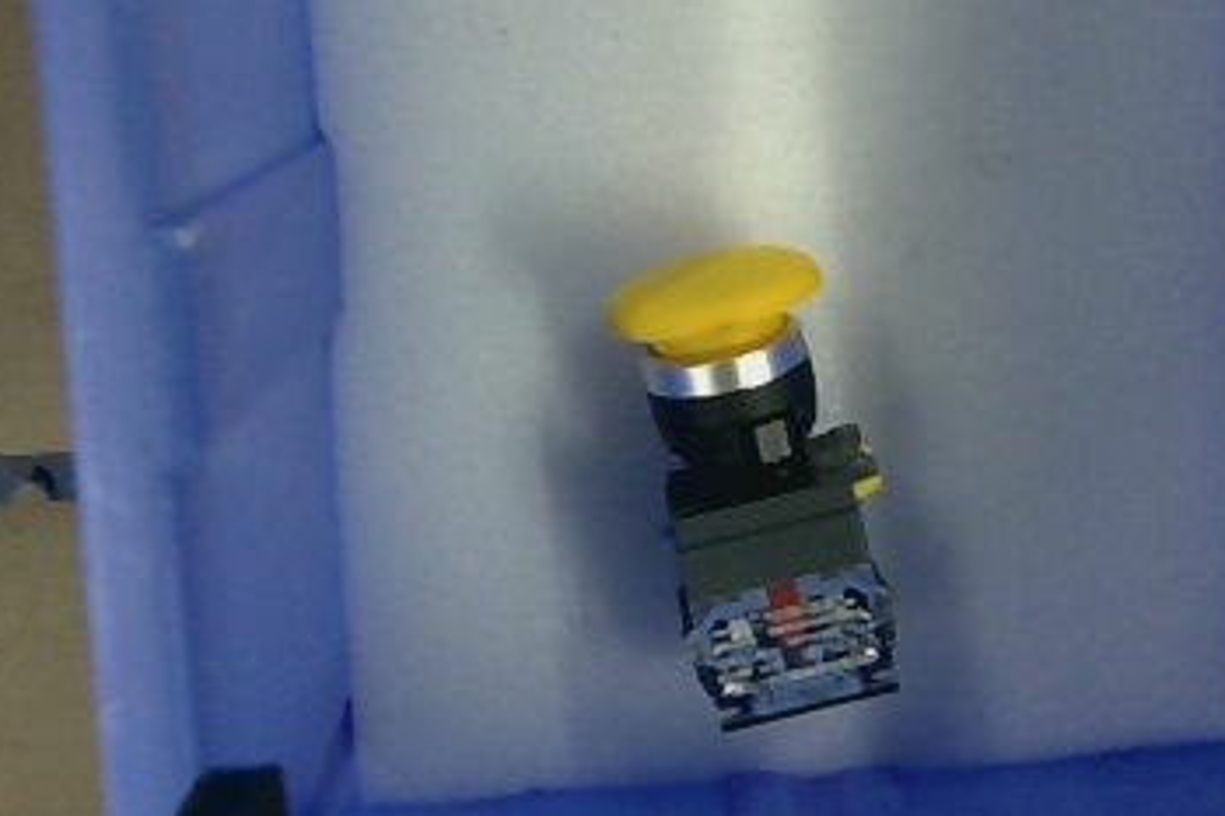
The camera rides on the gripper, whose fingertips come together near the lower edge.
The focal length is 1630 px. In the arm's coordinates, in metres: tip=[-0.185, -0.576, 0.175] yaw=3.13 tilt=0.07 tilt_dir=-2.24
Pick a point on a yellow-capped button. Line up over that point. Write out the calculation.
Yellow-capped button: at (754, 478)
Going straight down, the gripper lands at: (697, 519)
Error right in the image ≈ 0.010 m
Error up in the image ≈ 0.006 m
Image right, in the arm's axes = (cos(yaw), sin(yaw)) = (cos(3.13), sin(3.13)) = (-1.000, 0.012)
Image up, in the arm's axes = (-sin(yaw), cos(yaw)) = (-0.012, -1.000)
Move = error right × image right + error up × image up = 0.010 × (-1.000, 0.012) + 0.006 × (-0.012, -1.000) = (-0.010, -0.006) m
Goal = tip + move = (-0.185, -0.576) + (-0.010, -0.006) = (-0.195, -0.582) m
Length of the move = √((-0.010)² + (-0.006)²) = 0.012 m
Already lined up (within 0.02 m)? 0.012 < 0.02, so yes
